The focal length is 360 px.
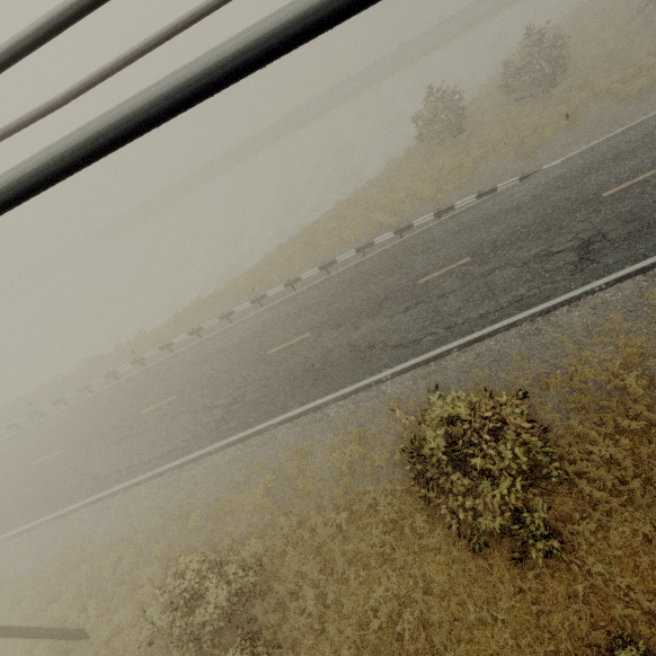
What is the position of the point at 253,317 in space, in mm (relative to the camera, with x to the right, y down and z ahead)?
(-4032, -550, 19166)

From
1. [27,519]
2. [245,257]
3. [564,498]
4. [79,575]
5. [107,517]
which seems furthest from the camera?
[245,257]

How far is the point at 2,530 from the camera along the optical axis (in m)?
16.6

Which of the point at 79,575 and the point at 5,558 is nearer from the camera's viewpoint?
the point at 79,575

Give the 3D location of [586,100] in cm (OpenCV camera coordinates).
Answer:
(1322, -1161, 1908)

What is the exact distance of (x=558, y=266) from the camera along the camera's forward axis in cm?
1291

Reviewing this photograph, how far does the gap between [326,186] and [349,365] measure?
18225 millimetres

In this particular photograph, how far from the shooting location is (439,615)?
830cm

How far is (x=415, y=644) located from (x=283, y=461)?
628cm

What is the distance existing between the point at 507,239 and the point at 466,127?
38.4 feet

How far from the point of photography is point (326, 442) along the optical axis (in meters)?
12.5

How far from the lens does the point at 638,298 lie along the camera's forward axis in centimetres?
1122

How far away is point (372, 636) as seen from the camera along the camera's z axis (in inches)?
332

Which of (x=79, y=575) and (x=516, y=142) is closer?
(x=79, y=575)

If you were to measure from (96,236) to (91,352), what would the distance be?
27.0m

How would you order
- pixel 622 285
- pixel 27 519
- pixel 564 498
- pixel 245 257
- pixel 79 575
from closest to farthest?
pixel 564 498
pixel 622 285
pixel 79 575
pixel 27 519
pixel 245 257

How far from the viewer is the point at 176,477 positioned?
14.4 metres

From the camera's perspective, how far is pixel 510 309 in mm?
12665

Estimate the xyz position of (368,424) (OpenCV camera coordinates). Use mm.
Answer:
(1345, 3300, 12289)

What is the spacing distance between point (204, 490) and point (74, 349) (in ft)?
73.6

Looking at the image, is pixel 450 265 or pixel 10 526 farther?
pixel 10 526

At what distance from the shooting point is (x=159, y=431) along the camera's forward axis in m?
16.3
